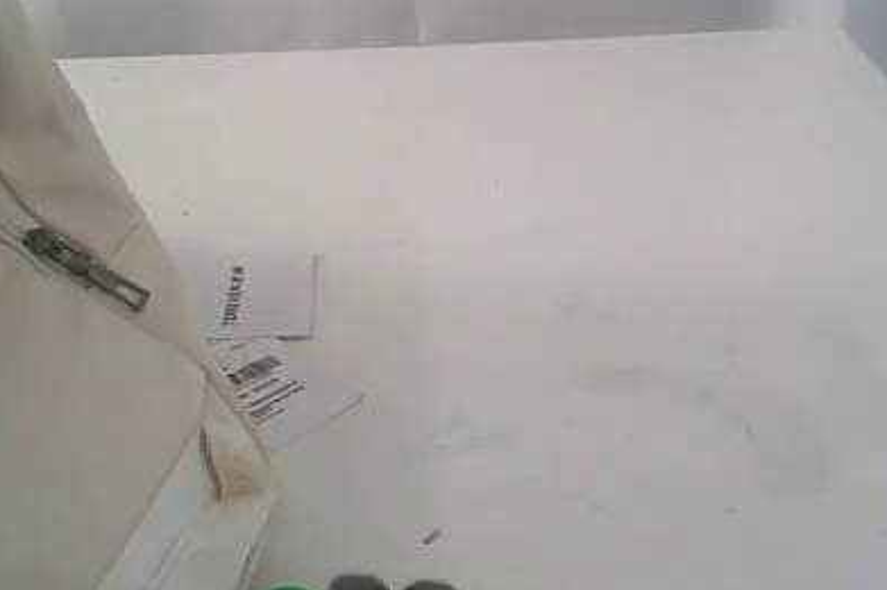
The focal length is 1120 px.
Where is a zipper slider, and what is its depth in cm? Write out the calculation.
Position in the image: (82, 266)
Endpoints: (25, 231), (143, 304)
Apparent span = √((143 − 25)² + (304 − 231)²) = 139 px
Actual span ≈ 4.3 cm
Depth = focal length × actual span / apparent span = 1120 × 4.3 / 139 = 34.6 cm
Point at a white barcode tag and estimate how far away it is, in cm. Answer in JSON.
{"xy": [284, 398], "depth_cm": 42.2}
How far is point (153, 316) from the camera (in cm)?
37.0
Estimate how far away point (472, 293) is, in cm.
47.5
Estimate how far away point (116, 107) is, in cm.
66.4
